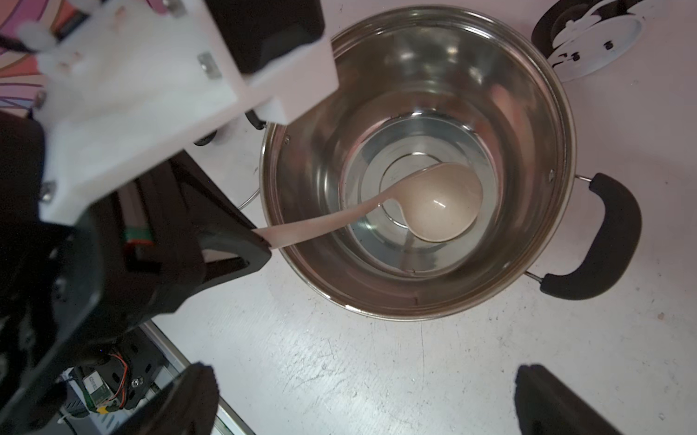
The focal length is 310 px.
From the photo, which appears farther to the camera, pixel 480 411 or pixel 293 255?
pixel 480 411

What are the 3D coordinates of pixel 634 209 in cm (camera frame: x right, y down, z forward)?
(18.8, -0.5, 19.1)

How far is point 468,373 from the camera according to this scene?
31.0 centimetres

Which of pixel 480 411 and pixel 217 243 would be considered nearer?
pixel 217 243

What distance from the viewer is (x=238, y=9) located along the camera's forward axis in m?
0.08

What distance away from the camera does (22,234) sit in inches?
3.57

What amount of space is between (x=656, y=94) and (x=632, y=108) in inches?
1.04

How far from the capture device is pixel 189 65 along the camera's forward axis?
0.298ft

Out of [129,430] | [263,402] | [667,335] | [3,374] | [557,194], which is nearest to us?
[129,430]

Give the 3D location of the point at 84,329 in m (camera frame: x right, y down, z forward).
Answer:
(-0.064, 0.026, 0.083)

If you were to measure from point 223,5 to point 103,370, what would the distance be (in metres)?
0.52

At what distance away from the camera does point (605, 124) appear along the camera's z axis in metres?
0.31

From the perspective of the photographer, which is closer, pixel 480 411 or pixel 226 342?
pixel 480 411

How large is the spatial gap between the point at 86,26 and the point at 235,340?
383mm

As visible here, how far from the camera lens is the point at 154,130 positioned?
0.09 metres

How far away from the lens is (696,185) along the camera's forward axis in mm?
275

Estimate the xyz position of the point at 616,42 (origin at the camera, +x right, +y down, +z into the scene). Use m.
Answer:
(0.266, -0.162, 0.284)

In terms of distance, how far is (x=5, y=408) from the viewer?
0.09m

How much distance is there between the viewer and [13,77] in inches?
19.71

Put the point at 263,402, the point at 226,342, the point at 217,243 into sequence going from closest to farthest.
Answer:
the point at 217,243
the point at 263,402
the point at 226,342

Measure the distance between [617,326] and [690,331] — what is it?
0.06 m

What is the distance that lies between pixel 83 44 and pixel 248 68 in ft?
0.13

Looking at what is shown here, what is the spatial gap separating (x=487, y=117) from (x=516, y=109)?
0.04 meters
